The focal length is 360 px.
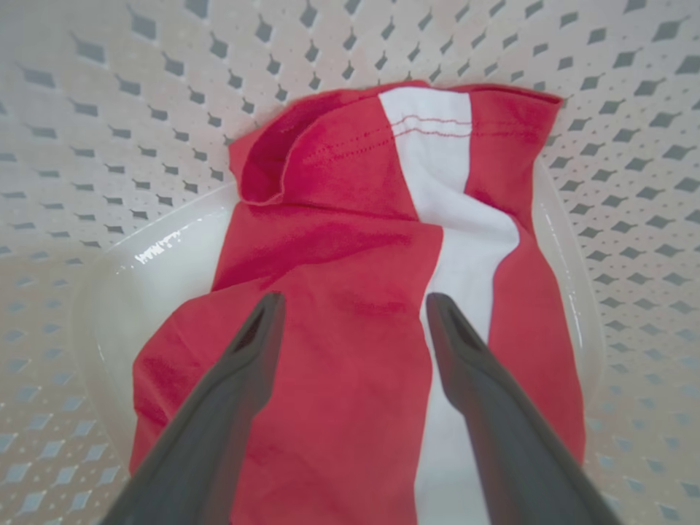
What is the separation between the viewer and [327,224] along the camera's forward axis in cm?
15.0

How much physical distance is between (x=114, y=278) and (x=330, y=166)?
119 millimetres

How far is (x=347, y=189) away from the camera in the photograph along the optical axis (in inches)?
5.88

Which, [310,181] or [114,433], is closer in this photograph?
[310,181]

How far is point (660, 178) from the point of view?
101mm

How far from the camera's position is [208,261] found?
17.8 centimetres

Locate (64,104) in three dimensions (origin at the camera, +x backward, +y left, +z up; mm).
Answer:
(-95, 77, 42)

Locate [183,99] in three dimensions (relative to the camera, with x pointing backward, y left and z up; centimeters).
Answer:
(-11.7, 5.4, 5.3)

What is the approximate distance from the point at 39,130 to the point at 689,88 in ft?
0.568

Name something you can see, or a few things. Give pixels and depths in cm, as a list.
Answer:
- red clothing (343, 219): 14.8 cm

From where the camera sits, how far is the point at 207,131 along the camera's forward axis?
0.138 metres

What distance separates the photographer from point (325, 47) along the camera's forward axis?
0.377 feet

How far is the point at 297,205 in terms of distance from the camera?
15.2 centimetres

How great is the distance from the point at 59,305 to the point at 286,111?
0.461 feet

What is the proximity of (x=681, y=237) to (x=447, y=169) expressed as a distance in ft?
0.276

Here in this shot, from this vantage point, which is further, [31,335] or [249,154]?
[31,335]

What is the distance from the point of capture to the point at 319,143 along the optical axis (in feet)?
0.462

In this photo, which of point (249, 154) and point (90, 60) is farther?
point (249, 154)
